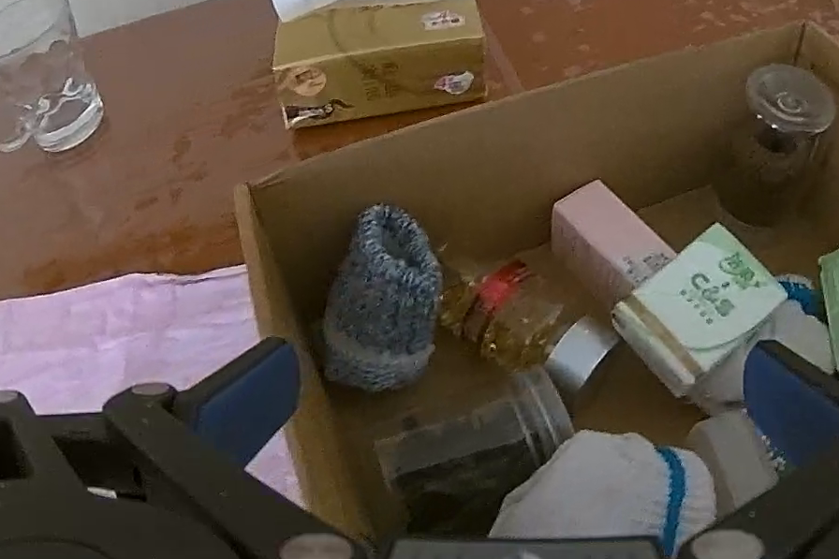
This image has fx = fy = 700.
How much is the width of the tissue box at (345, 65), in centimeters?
6.9
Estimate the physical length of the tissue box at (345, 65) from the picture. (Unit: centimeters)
12.8
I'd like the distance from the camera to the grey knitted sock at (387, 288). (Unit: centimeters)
26.7
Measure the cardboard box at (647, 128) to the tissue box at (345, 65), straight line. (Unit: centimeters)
18.6
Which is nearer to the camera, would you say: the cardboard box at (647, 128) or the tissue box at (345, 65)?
cardboard box
